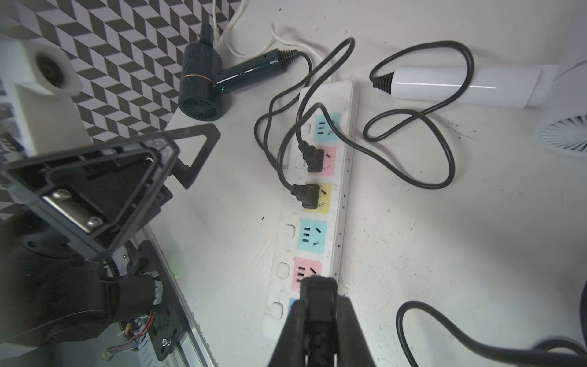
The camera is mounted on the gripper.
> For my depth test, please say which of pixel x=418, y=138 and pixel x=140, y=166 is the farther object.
pixel x=418, y=138
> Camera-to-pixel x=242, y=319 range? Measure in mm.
about 281 mm
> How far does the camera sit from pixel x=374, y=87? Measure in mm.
about 264 mm
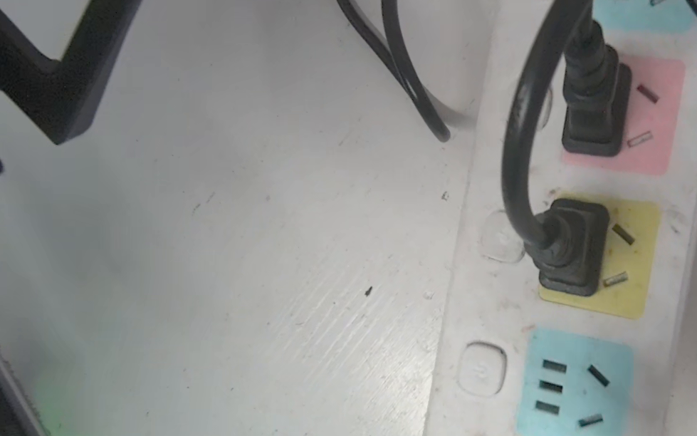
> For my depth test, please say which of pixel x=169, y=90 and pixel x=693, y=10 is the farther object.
pixel x=169, y=90
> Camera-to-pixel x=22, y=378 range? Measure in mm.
about 328 mm
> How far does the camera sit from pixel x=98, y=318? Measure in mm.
about 303 mm
